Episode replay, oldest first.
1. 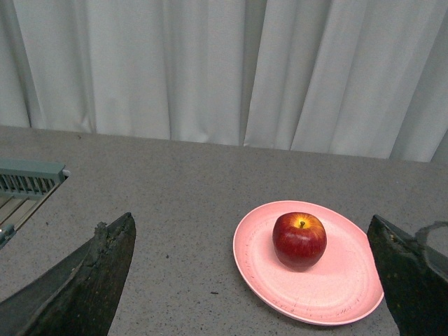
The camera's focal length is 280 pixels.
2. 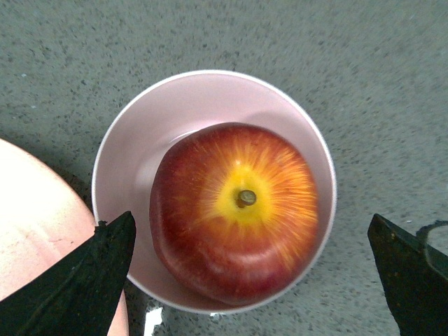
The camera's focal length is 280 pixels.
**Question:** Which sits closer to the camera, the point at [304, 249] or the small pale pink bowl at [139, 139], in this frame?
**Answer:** the point at [304, 249]

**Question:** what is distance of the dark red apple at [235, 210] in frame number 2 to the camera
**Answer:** approximately 4.1 inches

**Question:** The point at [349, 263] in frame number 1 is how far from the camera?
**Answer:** approximately 17.1 inches

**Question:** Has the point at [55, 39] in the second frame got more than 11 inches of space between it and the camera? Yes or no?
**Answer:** no

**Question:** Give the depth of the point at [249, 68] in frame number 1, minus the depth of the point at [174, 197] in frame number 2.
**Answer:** 21.7 inches

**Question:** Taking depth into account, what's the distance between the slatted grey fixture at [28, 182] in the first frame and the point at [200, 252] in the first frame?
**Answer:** approximately 17.8 inches

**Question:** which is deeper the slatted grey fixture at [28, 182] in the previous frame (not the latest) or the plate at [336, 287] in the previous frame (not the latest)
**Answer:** the slatted grey fixture

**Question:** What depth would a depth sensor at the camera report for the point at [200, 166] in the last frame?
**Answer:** approximately 4.2 inches

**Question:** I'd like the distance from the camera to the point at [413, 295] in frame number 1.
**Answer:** approximately 3.1 inches

